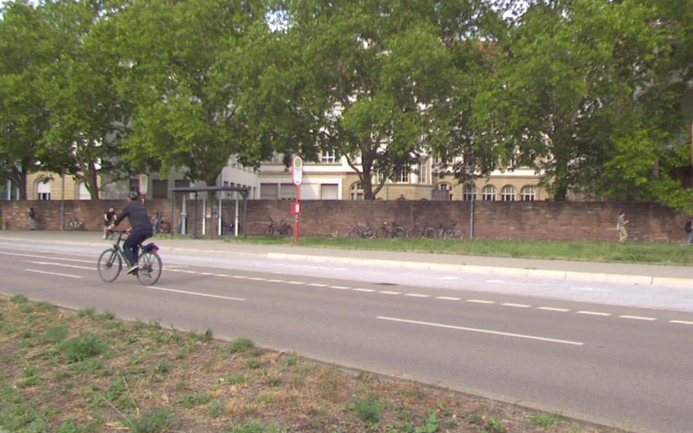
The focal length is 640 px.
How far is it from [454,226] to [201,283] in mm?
23275

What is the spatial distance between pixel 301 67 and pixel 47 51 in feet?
59.5

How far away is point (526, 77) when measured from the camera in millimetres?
30875

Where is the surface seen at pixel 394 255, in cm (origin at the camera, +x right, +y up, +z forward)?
(168, -133, 2216)

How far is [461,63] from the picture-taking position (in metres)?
37.1

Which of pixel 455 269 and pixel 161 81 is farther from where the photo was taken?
pixel 161 81

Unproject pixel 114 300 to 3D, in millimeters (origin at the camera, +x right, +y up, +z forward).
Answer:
(-3973, -1388, 11231)

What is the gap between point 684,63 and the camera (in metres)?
38.0

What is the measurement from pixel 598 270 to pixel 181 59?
1050 inches

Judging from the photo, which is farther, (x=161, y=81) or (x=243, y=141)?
(x=243, y=141)

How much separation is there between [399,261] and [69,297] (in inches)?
429

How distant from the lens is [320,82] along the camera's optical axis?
3440 cm

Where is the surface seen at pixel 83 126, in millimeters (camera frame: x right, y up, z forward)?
(-15100, 5080, 37296)

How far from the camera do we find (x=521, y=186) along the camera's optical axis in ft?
238

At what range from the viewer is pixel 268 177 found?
234 feet

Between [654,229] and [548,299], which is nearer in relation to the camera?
[548,299]

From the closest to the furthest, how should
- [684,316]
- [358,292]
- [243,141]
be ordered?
[684,316], [358,292], [243,141]

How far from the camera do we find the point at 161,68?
35.9 metres

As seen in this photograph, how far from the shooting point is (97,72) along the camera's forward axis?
40099mm

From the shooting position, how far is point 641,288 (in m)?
13.8

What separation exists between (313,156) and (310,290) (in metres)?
31.0

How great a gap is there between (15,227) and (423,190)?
37633 mm

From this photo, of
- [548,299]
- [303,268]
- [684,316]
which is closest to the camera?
[684,316]
